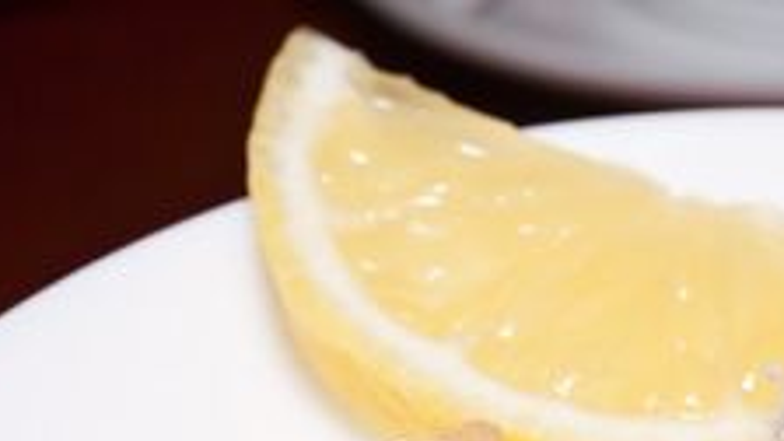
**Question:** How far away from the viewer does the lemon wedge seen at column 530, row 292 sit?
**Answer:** Looks like 0.27 metres.

